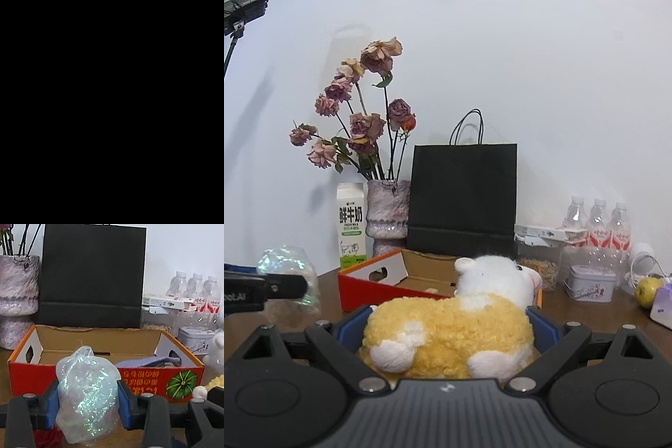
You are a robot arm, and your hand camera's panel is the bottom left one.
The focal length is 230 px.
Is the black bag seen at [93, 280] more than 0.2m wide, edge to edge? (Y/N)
Y

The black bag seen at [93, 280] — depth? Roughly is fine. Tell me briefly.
Looking through the camera, the black bag seen at [93, 280] is about 0.56m away.

